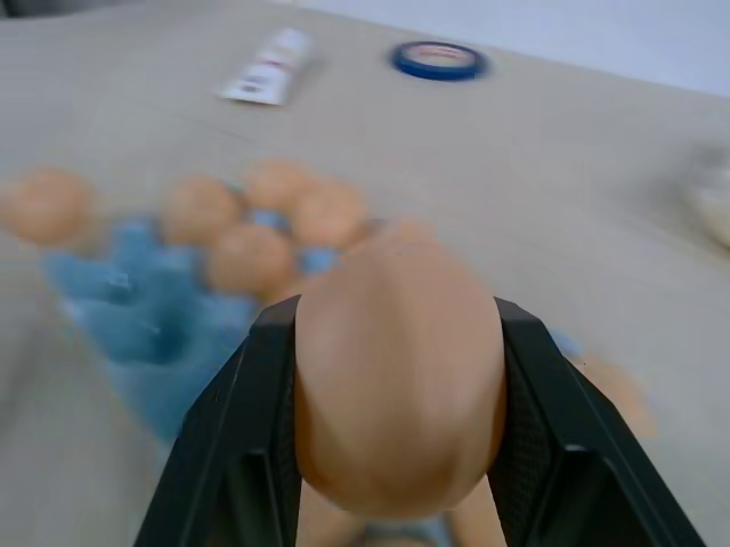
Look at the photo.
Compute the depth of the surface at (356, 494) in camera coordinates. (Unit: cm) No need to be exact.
The surface at (356, 494) sits about 7 cm away.
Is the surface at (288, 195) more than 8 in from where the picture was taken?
yep
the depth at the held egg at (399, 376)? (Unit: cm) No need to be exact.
That's 6 cm.
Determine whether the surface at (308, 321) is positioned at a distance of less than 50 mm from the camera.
nope
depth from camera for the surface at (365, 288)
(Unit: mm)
Close to 73 mm.
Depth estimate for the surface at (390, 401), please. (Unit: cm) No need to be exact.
6 cm from the camera.
